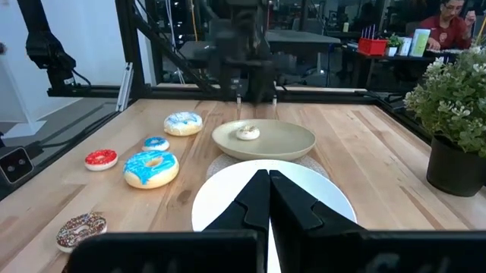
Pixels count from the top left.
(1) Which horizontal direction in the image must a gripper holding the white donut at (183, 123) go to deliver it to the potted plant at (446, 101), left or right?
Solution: Right
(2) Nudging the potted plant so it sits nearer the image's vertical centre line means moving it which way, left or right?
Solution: Left
